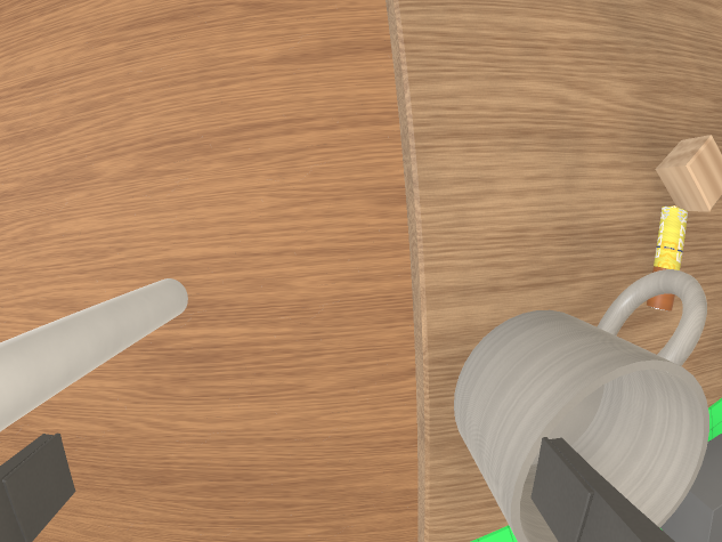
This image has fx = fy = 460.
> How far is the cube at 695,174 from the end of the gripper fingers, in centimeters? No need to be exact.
About 21 centimeters from the cube at 695,174.
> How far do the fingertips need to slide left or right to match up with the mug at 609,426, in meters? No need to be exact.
About 0.14 meters right, I think.
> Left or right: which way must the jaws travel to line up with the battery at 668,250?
Pretty sure it's right.
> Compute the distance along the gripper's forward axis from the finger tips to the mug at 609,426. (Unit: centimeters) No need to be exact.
About 9 centimeters, forward only.
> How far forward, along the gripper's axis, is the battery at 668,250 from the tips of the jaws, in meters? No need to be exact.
About 0.10 meters along the axis.
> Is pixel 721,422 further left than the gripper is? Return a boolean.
false
